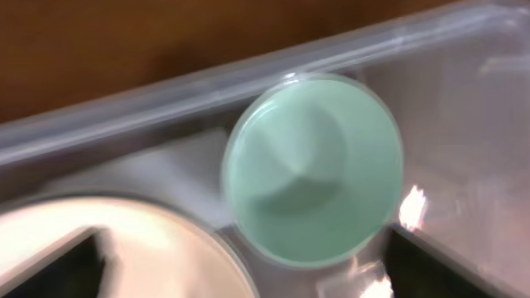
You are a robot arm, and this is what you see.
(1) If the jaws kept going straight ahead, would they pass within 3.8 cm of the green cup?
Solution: no
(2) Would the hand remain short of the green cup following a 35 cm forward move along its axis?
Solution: no
